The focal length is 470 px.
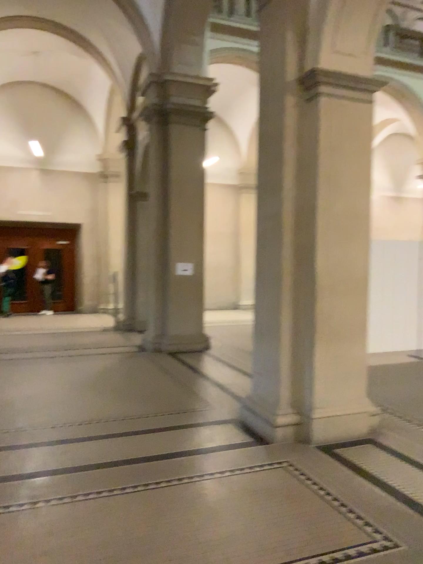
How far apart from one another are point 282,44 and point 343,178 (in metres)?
1.28

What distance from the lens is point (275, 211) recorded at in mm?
4164

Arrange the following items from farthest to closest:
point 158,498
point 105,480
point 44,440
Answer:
point 44,440 > point 105,480 > point 158,498

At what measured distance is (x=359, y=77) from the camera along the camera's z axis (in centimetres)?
410

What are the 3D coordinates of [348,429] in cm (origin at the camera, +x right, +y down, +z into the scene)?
(120, 132, 417)

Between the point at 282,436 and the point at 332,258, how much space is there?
1.60m

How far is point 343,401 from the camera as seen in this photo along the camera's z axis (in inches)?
166

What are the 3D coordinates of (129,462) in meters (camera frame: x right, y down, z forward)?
(-0.63, 1.39, 3.60)

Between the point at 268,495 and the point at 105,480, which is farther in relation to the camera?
the point at 105,480

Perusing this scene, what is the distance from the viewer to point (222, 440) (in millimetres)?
4055

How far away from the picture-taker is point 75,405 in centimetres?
496

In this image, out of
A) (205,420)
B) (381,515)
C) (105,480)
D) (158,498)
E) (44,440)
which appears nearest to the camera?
(381,515)

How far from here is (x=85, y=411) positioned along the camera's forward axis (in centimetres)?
476

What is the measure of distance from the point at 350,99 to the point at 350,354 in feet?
7.37

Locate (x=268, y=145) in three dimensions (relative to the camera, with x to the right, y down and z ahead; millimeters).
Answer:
(500, -1197, 4188)

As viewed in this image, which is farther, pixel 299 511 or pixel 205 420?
pixel 205 420

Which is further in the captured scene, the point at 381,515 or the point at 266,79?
the point at 266,79

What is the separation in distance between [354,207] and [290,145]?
78 cm

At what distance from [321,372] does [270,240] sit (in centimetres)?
124

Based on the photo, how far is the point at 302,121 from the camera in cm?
407

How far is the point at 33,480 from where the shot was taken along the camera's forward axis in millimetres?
3301

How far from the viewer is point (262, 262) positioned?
427cm

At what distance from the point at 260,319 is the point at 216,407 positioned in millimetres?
1197
